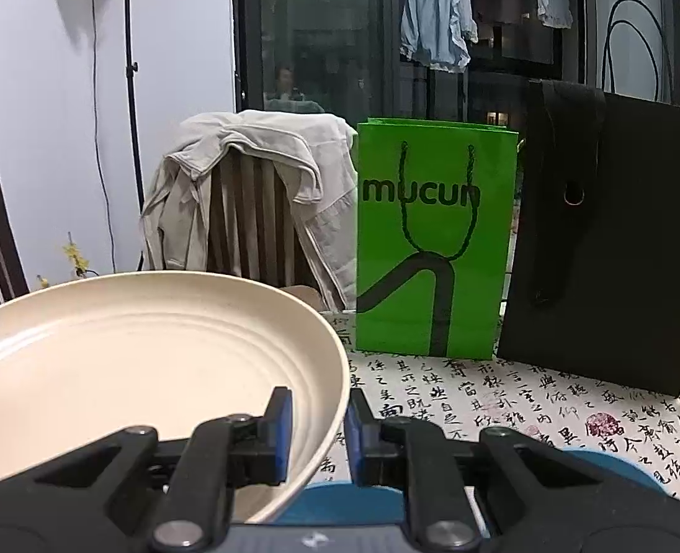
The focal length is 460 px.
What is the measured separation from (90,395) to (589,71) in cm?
249.1

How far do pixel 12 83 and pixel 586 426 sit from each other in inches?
63.29

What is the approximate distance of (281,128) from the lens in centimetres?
116.7

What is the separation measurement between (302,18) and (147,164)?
0.916m

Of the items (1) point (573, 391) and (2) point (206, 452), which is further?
(1) point (573, 391)

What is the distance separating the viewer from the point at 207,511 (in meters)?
0.060

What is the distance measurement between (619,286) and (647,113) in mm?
196

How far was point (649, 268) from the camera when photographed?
433mm

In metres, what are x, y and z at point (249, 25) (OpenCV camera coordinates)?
(-0.369, -1.063, 1.724)

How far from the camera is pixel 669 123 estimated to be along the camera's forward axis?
1.231 ft

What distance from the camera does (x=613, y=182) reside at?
425 millimetres

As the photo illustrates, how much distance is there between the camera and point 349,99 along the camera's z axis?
6.428 ft

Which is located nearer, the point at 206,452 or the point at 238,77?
the point at 206,452

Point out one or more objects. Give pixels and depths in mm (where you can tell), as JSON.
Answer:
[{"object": "large cream plate", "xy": [129, 375], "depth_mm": 186}, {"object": "blue dish", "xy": [608, 463]}, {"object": "green bag", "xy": [433, 239], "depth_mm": 512}, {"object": "black bag", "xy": [620, 239], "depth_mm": 441}]

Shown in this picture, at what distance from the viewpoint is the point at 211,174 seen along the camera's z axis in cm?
119.2

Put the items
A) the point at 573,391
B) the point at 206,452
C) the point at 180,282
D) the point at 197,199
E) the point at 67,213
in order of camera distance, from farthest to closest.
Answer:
the point at 67,213 > the point at 197,199 > the point at 573,391 > the point at 180,282 > the point at 206,452

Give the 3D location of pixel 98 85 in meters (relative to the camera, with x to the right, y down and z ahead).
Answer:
(-0.905, -0.734, 1.479)

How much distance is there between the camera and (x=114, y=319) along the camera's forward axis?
213mm
